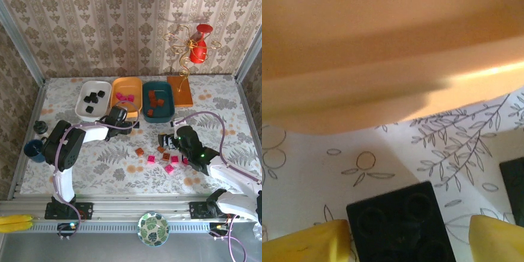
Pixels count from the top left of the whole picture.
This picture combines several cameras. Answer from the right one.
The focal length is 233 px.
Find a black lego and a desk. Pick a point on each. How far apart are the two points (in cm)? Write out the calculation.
Black lego: at (401, 236), depth ≈ 8.0 cm
Desk: at (295, 179), depth ≈ 9.9 cm
Difference in the image plane ≈ 4.8 cm
Depth difference = 9.9 − 8.0 = 1.9 cm
Straight-line distance = √(difference in the image plane² + depth difference²) = √(4.8² + 1.9²) = 5.2 cm
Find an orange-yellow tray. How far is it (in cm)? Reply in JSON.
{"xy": [391, 65], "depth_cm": 4.1}
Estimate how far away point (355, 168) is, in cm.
10.2
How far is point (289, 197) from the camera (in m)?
0.097
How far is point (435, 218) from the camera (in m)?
0.080
